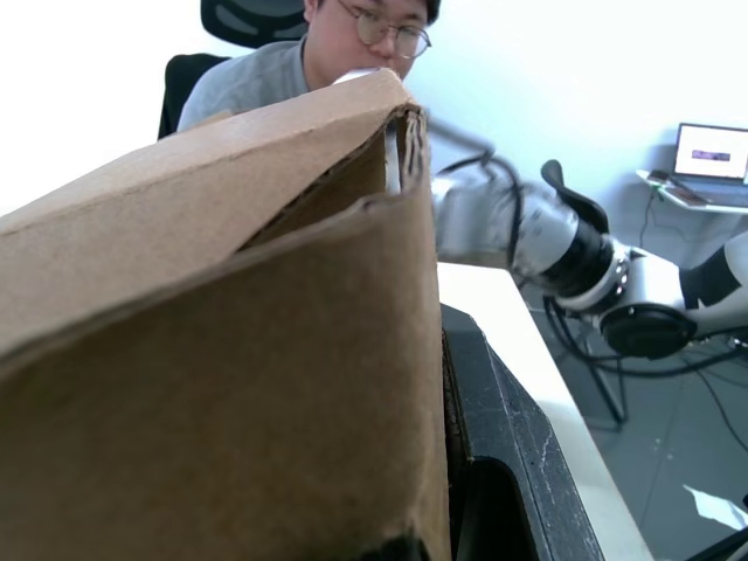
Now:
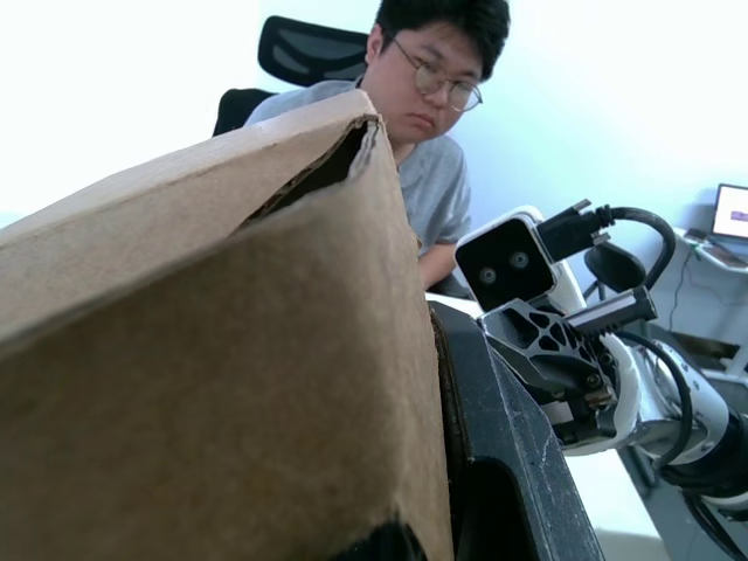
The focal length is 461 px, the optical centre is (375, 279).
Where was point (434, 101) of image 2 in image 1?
[380, 51]
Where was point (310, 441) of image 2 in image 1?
moved
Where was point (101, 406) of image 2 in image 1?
on the gripper
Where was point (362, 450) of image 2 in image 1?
moved
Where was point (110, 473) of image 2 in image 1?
on the gripper
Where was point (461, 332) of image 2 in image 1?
on the gripper
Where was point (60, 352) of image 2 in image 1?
on the gripper
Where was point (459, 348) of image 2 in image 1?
on the gripper
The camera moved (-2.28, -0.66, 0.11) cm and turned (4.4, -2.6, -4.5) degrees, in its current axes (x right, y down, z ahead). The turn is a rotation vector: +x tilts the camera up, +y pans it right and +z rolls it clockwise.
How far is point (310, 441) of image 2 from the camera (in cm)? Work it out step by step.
Match in image 1: it moved, so can't triangulate
Estimated depth ≈ 5.2 cm
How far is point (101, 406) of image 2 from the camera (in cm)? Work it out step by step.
Match in image 1: it moves with the camera, so can't triangulate
Estimated depth ≈ 5.0 cm
